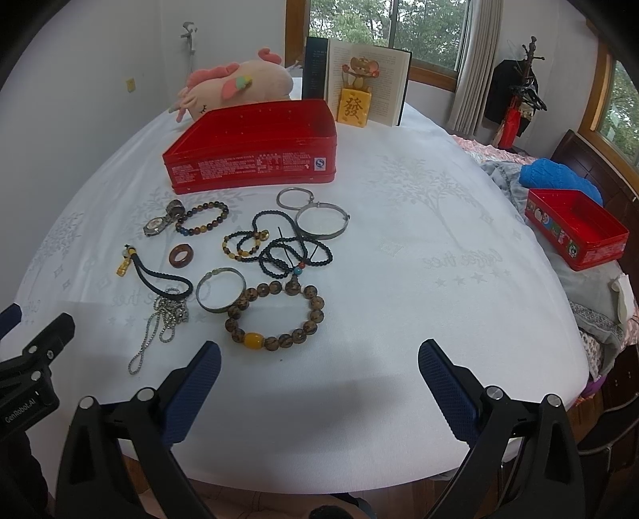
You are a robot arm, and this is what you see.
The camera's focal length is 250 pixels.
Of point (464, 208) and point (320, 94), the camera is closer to point (464, 208).
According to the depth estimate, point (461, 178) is 37 centimetres from the camera.
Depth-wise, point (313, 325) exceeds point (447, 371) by 11 centimetres.
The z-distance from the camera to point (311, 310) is 21 centimetres.
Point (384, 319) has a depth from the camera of 20 centimetres.
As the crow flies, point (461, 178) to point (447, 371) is 41 centimetres.
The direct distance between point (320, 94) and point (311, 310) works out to 51 centimetres.
